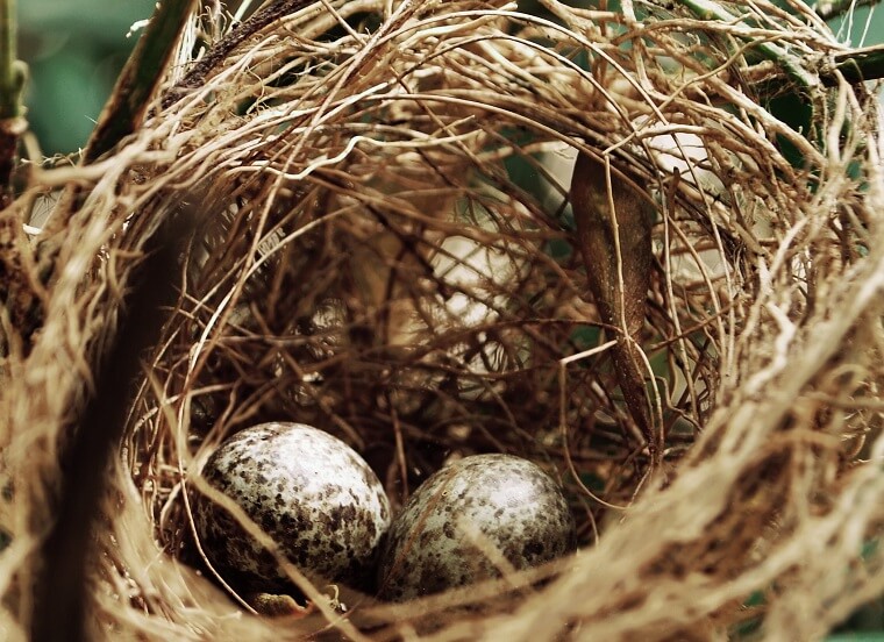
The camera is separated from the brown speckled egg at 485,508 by 12.3 centimetres.
